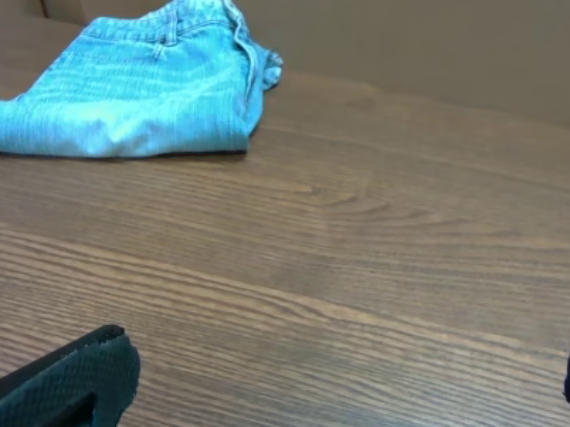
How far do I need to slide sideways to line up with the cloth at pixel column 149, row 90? left 0.199 m
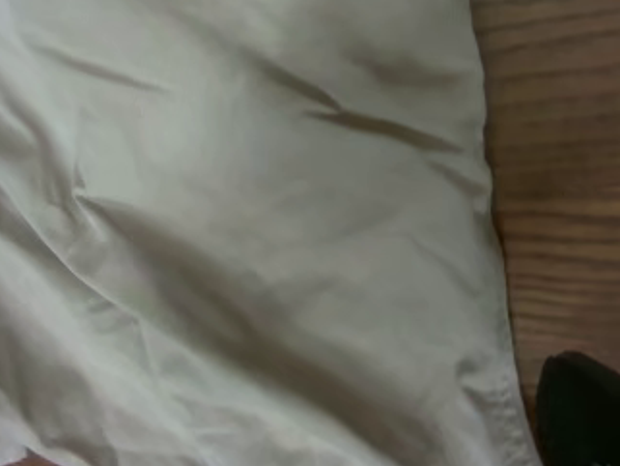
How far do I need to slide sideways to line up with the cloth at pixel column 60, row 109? left 0.086 m
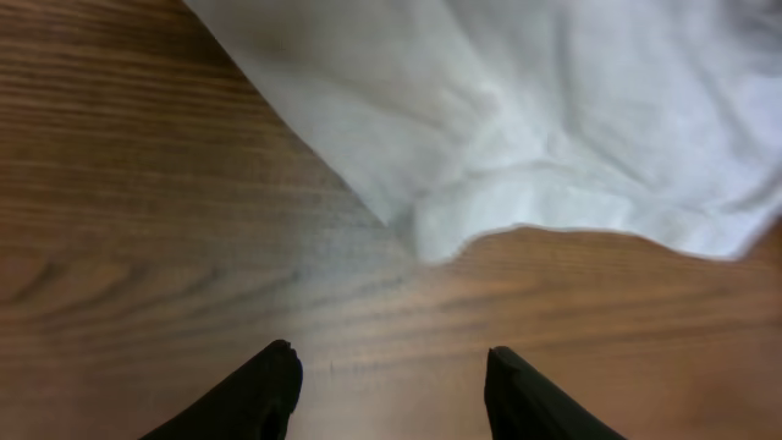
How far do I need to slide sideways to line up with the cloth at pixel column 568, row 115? right 0.070 m
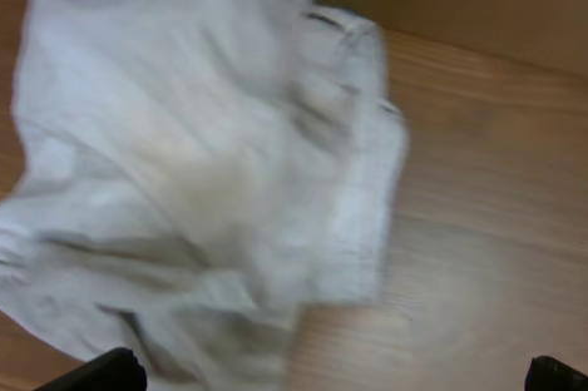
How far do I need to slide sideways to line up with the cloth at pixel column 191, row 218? left 0.093 m
